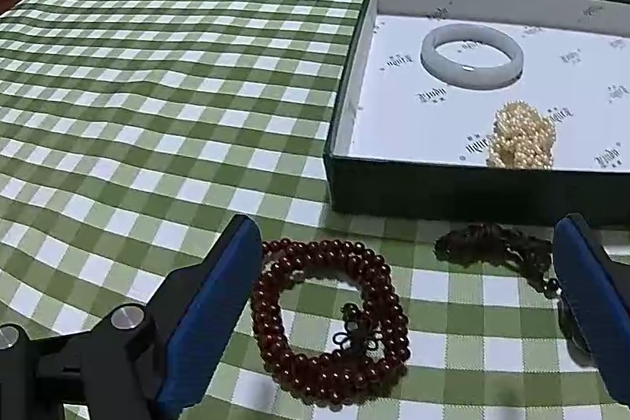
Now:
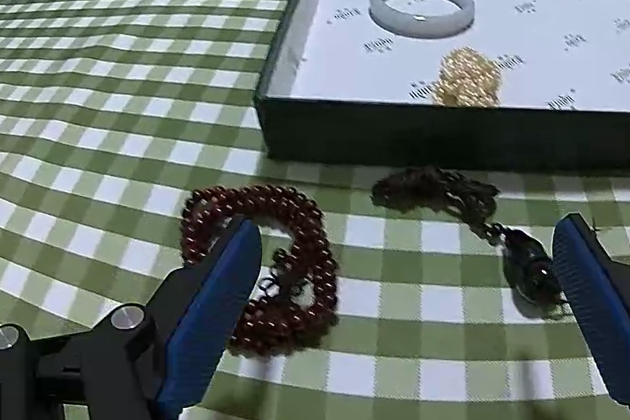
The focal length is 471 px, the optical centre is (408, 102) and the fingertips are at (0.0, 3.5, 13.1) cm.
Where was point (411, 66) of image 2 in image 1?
[464, 120]
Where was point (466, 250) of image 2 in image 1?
[524, 304]
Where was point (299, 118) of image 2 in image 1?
[370, 177]
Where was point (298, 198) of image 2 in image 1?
[366, 253]
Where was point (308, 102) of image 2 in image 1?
[380, 162]
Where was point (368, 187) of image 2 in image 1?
[431, 242]
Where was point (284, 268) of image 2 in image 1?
[357, 323]
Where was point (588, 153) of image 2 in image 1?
out of view
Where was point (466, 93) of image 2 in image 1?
[523, 151]
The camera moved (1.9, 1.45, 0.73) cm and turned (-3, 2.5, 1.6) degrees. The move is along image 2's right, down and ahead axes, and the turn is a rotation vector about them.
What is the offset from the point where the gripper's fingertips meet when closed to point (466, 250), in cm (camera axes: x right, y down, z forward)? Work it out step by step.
Same point in image 1: (524, 304)
Lens distortion: too large to triangulate
Estimated depth ≈ 17.0 cm
Right of the camera ≈ 2.2 cm
Down from the camera ≈ 5.6 cm
Offset = (right, down, depth) - fingertips = (2.2, 5.6, 17.0) - (0.0, 3.5, 13.1) = (2.2, 2.1, 3.9) cm
Would the fingertips close on that exact spot? no
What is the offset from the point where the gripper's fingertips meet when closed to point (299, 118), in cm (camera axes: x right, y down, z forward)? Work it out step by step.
Same point in image 1: (370, 177)
Lens distortion: small
Corrected for the turn = (370, 177) rotated by (3, -2.5, -1.6) degrees = (351, 153)
Parallax in x = 351 - 299 = 52 px
Pixels from centre = 351 - 408 = -57 px
Depth = (focal length × move right - pixels from centre × move ahead) / parallax = (471 × 1.9 - (-57) × 0.73) / 52 = (894.9 - (-41.61)) / 52 = 936.51 / 52 = 18.0 cm
Right of the camera ≈ -4.3 cm
Down from the camera ≈ 0.7 cm
Offset = (right, down, depth) - fingertips = (-4.3, 0.7, 18.0) - (0.0, 3.5, 13.1) = (-4.3, -2.8, 4.9) cm
Would the fingertips close on that exact spot? no
